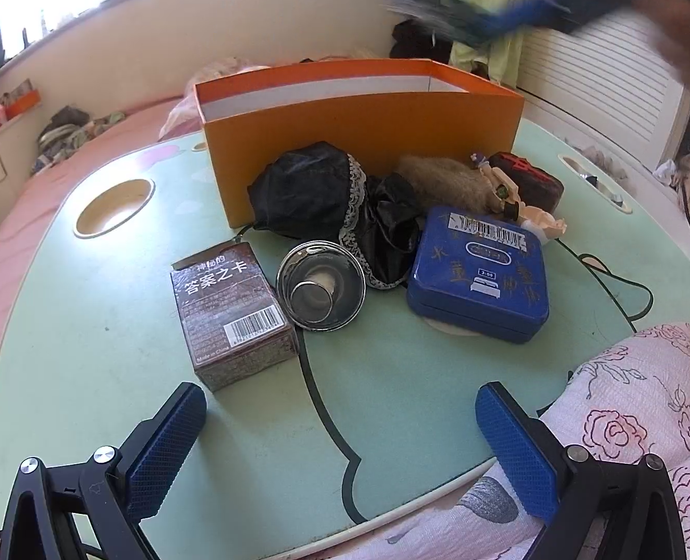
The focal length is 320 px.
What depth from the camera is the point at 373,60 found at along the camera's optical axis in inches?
9.76

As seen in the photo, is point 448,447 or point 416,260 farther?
point 416,260

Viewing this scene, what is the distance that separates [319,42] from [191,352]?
1.39 meters

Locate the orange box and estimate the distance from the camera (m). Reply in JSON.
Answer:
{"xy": [362, 134], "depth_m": 0.165}

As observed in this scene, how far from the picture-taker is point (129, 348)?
0.12 metres

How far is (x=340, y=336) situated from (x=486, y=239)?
0.265ft

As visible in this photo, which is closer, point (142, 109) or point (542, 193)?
point (542, 193)

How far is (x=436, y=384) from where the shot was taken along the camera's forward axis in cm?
11.3

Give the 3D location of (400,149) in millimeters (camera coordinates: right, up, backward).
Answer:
(34, 80, -182)

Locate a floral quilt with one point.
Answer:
[652,408]

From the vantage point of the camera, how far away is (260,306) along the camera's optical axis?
0.11 meters

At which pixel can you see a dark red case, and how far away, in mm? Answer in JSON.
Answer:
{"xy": [528, 180], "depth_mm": 179}

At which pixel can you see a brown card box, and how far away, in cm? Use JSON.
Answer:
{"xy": [233, 315], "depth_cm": 11.1}

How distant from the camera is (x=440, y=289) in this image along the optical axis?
120 millimetres

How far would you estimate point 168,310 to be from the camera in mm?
135

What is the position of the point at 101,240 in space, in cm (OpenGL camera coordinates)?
(-16.9, 2.9, -17.4)

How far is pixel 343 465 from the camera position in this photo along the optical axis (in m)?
0.09

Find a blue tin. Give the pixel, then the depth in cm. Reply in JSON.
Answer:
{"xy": [482, 274], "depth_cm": 12.5}

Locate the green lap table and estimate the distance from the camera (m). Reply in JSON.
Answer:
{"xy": [393, 387], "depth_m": 0.112}

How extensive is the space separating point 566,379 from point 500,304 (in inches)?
1.93

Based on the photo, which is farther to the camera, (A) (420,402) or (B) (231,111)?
(B) (231,111)

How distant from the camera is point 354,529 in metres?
0.08

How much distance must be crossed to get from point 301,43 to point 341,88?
3.705 ft
